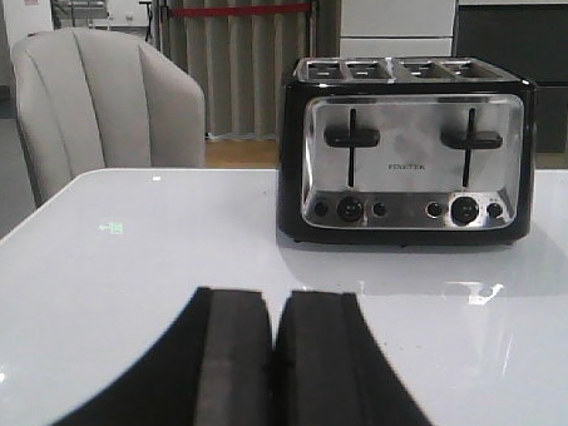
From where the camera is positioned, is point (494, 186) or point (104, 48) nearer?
point (494, 186)

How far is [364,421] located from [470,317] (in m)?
0.47

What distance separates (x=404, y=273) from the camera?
0.59 meters

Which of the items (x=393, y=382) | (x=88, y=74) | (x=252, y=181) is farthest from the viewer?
(x=88, y=74)

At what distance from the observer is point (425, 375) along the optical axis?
17.42 inches

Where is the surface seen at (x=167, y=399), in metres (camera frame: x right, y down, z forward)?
(-0.015, 0.024, 0.081)

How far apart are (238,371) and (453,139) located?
1.794 ft

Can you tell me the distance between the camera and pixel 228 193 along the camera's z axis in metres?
0.82

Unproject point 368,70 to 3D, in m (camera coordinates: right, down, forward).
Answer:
(0.096, -0.163, 0.701)

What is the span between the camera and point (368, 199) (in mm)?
630

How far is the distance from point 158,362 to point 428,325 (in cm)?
44.2

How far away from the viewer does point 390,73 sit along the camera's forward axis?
65.6 cm

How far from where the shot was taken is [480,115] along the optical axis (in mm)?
595

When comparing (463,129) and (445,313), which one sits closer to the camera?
(445,313)

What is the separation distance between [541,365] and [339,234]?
23.9cm

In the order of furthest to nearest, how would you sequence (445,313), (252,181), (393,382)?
(252,181) > (445,313) > (393,382)

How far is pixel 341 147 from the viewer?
1.953ft

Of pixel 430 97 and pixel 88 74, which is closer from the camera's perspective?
pixel 430 97

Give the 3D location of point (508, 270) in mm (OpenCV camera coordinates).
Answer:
(216, 55, 601)

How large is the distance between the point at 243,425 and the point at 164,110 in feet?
5.15

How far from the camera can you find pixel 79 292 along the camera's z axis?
56.5cm

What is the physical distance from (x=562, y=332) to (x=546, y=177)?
1.408 feet

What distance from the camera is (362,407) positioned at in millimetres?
82
